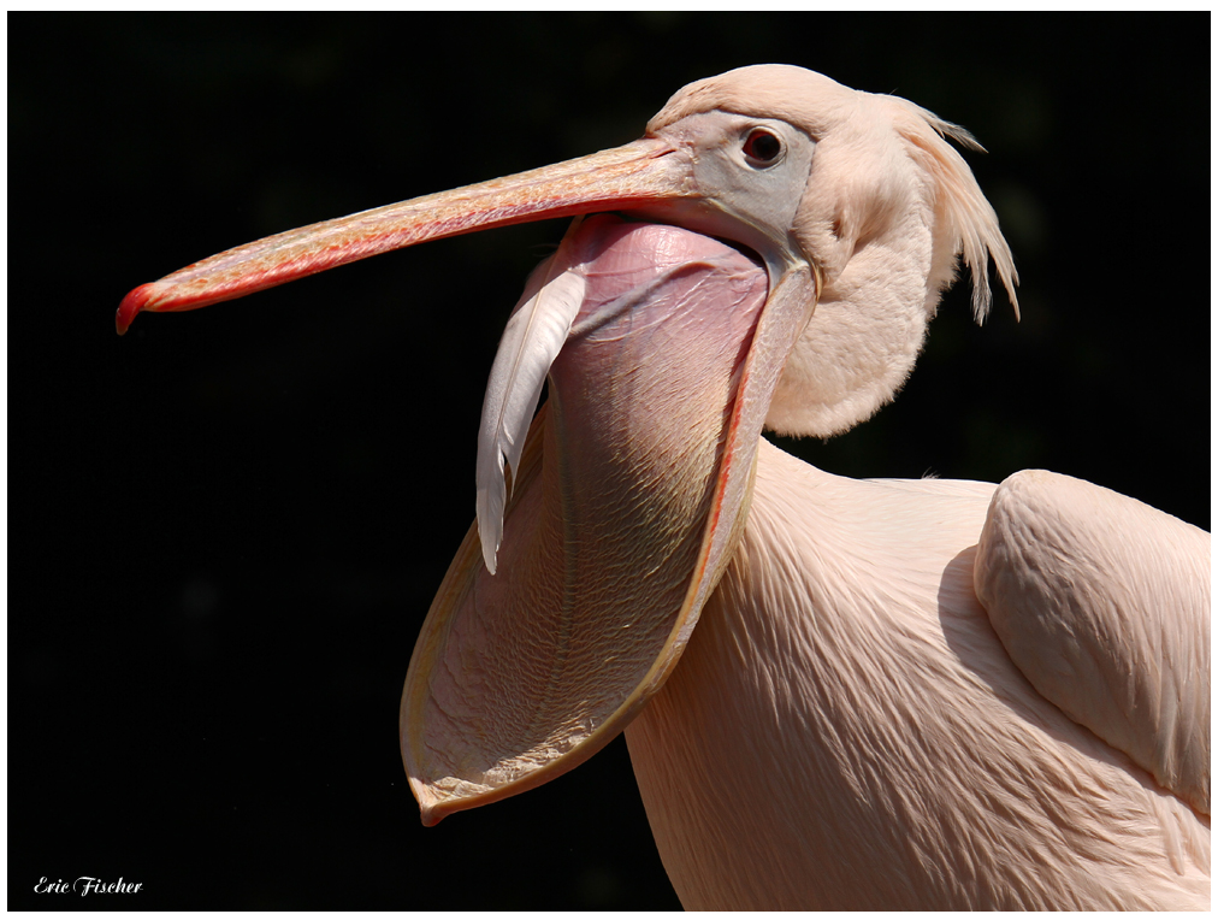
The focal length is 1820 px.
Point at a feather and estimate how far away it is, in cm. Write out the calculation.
Position in the image: (521, 384)
Edge pixels: (488, 570), (578, 218)
Size in pixels = √((578 - 488)² + (570 - 218)²) = 363 px
Physical size ≈ 21.0 cm
Depth = focal length × physical size / size in pixels = 1820 × 21.0 / 363 = 105.3 cm
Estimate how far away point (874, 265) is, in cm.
115.4
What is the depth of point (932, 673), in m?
1.113
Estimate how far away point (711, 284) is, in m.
1.081
